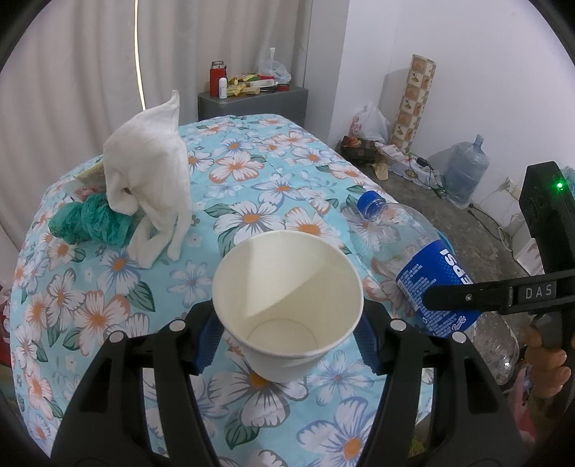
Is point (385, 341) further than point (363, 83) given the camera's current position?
No

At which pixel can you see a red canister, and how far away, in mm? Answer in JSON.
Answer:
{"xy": [216, 76], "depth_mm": 825}

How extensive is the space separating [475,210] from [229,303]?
1.658 metres

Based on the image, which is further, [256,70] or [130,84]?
[256,70]

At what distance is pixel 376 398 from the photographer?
0.116 metres

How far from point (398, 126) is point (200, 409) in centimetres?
159.5

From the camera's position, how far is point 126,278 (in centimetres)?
16.5

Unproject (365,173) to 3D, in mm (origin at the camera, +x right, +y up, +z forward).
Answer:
(448, 327, 1208)

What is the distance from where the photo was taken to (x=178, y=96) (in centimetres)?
16.8

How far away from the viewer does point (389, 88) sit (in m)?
1.271

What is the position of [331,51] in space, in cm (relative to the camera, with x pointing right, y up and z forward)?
(24.1, 100.7, 92.8)

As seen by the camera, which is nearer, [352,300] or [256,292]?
[352,300]

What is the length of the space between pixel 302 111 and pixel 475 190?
4.219 ft

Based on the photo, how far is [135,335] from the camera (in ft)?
0.436

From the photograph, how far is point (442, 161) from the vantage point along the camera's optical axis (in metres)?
1.225

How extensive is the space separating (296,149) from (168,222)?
253 mm

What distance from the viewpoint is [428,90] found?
97.0cm

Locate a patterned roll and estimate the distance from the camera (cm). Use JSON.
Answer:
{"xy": [413, 104], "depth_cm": 105.8}

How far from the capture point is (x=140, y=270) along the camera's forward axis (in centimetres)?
17.5
